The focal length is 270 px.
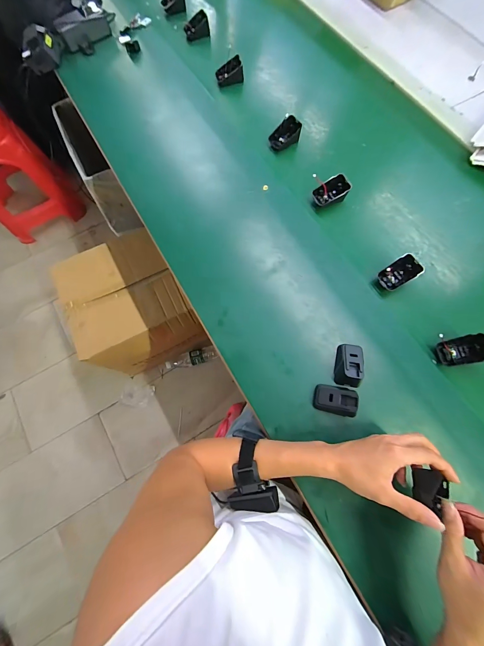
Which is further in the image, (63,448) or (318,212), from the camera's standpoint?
(63,448)

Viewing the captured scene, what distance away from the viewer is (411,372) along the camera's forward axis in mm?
452

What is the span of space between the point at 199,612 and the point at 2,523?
142.3cm

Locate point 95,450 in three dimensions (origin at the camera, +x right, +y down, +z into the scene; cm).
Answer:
(-61.9, 53.6, 114.0)

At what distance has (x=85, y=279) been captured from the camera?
0.906 m

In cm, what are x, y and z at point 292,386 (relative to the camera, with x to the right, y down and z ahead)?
(8.6, 10.7, 45.6)

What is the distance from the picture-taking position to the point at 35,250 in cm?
145.8

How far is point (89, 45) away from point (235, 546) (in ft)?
3.763

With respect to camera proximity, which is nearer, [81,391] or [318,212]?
[318,212]

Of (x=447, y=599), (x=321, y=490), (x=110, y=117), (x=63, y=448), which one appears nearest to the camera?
(x=447, y=599)

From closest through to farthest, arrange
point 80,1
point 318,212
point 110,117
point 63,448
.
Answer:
point 318,212
point 110,117
point 80,1
point 63,448

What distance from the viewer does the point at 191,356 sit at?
1175 mm

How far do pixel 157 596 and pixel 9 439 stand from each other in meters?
1.383

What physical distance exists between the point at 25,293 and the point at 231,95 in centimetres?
131.6

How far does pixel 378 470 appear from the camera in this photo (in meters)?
0.324

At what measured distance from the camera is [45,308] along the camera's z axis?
1.316 m

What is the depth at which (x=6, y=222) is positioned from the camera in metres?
1.329

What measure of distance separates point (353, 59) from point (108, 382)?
4.565 feet

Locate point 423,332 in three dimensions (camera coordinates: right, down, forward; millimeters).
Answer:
(314, 16, 468)

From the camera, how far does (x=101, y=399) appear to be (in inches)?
46.54

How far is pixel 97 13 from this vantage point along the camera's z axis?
739 mm

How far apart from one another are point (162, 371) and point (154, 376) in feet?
0.146

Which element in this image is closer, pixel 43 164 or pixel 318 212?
pixel 318 212
